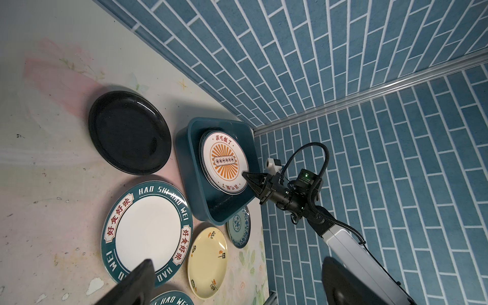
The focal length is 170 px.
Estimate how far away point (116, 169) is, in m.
0.301
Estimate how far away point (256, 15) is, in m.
0.387
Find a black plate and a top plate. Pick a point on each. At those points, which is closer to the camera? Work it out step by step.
Black plate: at (129, 131), depth ≈ 32.3 cm
Top plate: at (222, 157), depth ≈ 49.3 cm
Comparison: 32.3 < 49.3
Closer: black plate
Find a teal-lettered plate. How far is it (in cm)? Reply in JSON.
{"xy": [171, 294], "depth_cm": 33.3}
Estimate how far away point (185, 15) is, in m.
0.377
